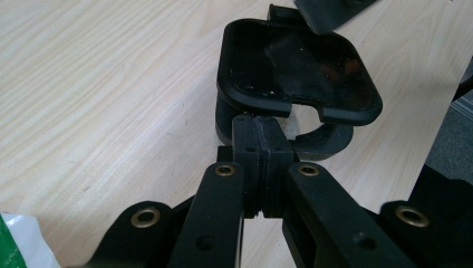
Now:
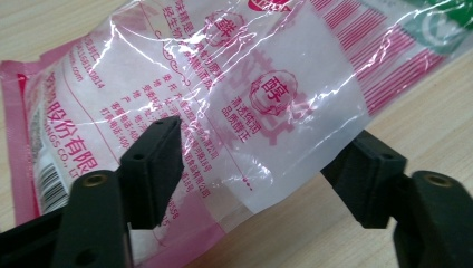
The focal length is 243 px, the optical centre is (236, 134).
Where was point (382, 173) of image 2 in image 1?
on the gripper
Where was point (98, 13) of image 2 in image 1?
out of view
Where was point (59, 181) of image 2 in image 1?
out of view
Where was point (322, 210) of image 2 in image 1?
out of view
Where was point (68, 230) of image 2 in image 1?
on the gripper
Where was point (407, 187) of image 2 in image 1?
on the gripper
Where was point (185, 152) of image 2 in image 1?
out of view
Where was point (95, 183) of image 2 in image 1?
on the gripper
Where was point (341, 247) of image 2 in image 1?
out of view
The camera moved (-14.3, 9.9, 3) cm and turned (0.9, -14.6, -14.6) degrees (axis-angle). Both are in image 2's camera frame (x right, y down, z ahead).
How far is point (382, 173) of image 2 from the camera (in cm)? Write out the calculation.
Same point in image 1: it moves with the camera, so can't triangulate
Depth ≈ 7.0 cm
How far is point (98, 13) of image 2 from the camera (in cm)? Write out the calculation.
Same point in image 1: out of view, so can't triangulate
Depth ≈ 19.1 cm
